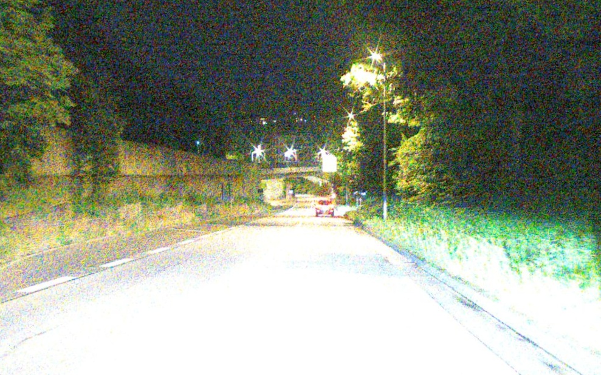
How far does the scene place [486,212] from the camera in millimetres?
29476

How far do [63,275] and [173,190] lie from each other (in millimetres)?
57521

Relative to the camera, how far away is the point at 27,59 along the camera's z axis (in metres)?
26.7

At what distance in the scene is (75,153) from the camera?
46004 mm

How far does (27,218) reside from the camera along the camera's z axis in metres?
30.4

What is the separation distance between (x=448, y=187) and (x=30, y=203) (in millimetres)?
15574

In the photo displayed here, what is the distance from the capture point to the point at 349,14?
33161 mm

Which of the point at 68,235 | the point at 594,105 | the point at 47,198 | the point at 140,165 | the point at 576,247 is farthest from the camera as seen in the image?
the point at 140,165

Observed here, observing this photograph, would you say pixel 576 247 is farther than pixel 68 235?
No

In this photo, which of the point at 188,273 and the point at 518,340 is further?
the point at 188,273

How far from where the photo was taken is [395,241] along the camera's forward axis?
33406mm

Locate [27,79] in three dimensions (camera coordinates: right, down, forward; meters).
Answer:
(-6.95, -2.62, 25.37)

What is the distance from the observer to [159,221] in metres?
53.2

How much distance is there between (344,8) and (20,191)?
40.8ft

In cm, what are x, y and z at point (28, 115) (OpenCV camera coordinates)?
(-756, -192, 2772)

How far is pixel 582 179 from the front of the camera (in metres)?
21.1

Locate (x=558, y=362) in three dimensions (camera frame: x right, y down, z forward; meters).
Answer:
(2.50, 1.62, 9.39)

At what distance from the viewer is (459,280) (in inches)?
691

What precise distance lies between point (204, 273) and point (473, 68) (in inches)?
487

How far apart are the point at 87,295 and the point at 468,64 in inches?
619

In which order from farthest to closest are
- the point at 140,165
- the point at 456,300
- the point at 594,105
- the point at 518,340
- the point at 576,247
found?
the point at 140,165, the point at 594,105, the point at 576,247, the point at 456,300, the point at 518,340

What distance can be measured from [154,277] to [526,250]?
7.42 m
